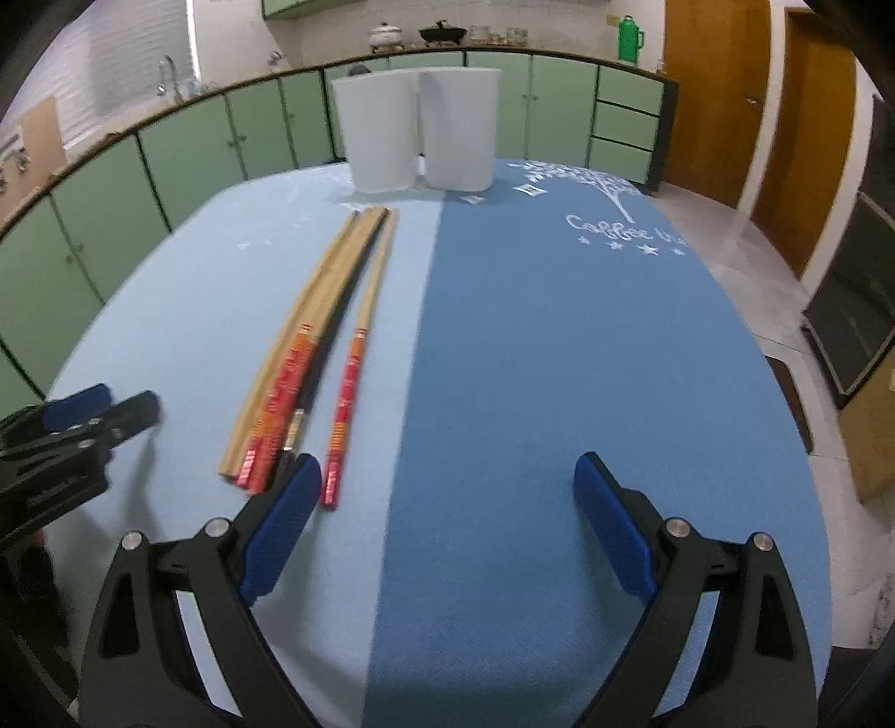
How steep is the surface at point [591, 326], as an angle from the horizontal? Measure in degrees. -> 0 degrees
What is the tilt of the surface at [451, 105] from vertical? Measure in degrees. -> 5 degrees
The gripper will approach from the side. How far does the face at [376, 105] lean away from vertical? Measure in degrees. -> 5 degrees
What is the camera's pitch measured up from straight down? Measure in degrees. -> 40 degrees
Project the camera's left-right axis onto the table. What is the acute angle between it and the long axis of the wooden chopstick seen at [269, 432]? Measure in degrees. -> 85 degrees
